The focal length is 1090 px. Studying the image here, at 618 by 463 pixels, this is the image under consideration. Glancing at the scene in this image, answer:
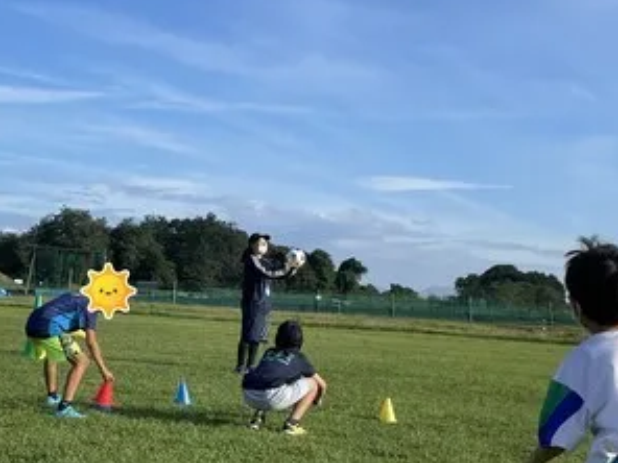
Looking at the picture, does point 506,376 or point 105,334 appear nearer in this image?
point 506,376

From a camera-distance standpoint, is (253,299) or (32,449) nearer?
(32,449)

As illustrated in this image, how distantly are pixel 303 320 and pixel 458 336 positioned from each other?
27.3 feet

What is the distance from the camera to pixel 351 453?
860cm

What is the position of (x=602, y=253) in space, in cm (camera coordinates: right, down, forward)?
(100, 8, 393)

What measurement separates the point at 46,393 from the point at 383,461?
163 inches

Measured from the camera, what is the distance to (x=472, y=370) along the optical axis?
1935 cm

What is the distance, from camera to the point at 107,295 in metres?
9.94

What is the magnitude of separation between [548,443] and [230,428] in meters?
6.01

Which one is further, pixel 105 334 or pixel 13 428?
pixel 105 334

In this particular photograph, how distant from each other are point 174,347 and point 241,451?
1209 cm

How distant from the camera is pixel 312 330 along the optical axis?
35916mm

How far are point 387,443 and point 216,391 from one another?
3.69m

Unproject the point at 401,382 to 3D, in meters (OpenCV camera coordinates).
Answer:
(1.25, 2.09, 15.30)

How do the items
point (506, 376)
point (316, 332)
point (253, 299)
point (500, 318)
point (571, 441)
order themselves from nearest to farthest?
point (571, 441) < point (253, 299) < point (506, 376) < point (316, 332) < point (500, 318)

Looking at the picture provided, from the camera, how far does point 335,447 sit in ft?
29.0

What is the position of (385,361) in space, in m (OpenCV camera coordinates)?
(1.33, 2.34, 19.87)

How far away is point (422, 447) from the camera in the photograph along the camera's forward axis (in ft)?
30.2

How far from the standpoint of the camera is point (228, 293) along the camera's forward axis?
58930 millimetres

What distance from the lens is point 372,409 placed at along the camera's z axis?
11703 millimetres

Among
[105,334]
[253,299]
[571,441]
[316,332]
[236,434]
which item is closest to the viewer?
[571,441]

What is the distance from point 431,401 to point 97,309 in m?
4.70

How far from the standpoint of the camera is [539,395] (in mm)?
15054
